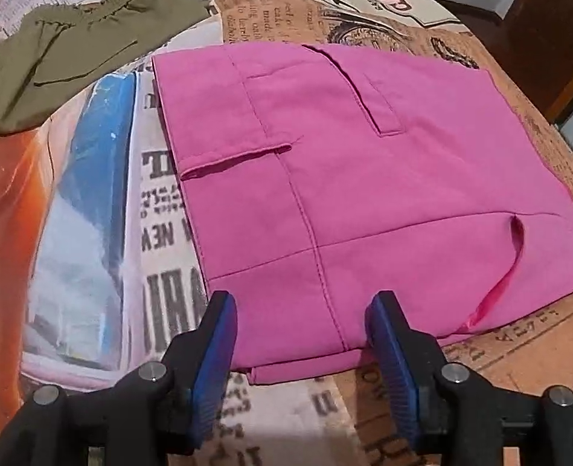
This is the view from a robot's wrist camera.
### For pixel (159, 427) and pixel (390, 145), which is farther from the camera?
pixel (390, 145)

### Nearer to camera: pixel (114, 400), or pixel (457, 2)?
pixel (114, 400)

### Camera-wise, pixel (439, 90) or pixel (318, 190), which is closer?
pixel (318, 190)

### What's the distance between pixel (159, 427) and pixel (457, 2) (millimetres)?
2405

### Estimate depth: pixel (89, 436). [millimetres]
66

